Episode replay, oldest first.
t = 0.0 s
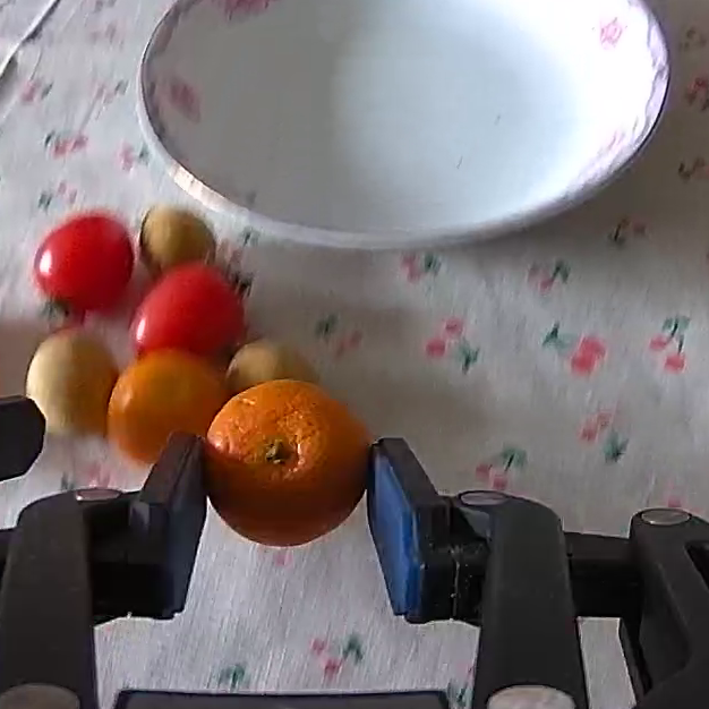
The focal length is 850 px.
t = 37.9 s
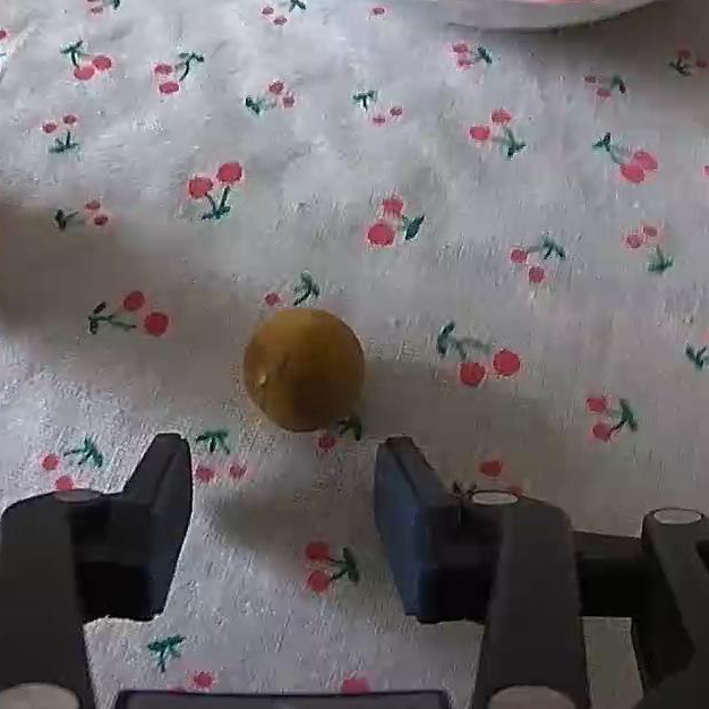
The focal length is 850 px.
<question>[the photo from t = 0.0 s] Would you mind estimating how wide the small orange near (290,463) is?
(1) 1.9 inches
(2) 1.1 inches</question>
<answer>(2) 1.1 inches</answer>
